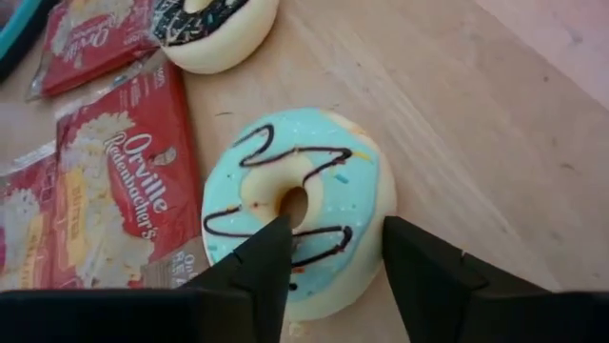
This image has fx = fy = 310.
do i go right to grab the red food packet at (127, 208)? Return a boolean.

False

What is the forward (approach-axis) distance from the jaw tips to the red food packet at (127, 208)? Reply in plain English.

The forward distance from the fingertips along the gripper's axis to the red food packet at (127, 208) is 2.1in.

